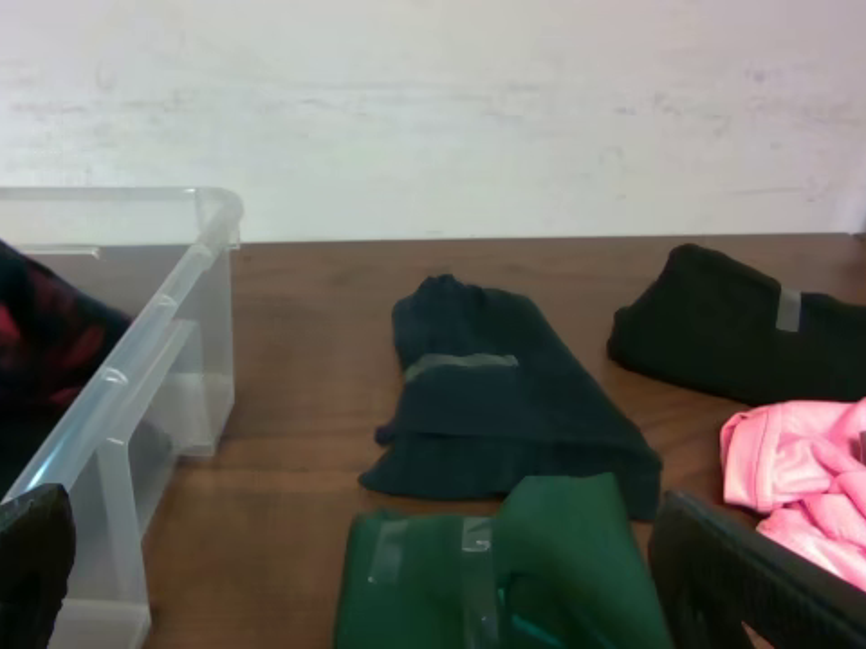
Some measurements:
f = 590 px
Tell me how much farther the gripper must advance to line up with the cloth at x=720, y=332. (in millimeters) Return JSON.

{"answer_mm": 280}

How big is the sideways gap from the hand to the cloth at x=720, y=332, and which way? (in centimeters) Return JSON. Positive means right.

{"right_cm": 23.8}

